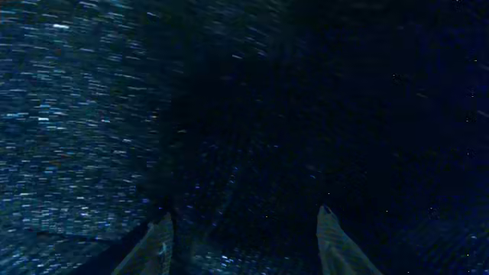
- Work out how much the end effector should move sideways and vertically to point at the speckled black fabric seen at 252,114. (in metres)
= 0.004 to the right; 0.043 up
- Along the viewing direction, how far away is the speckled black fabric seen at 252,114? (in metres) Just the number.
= 0.082
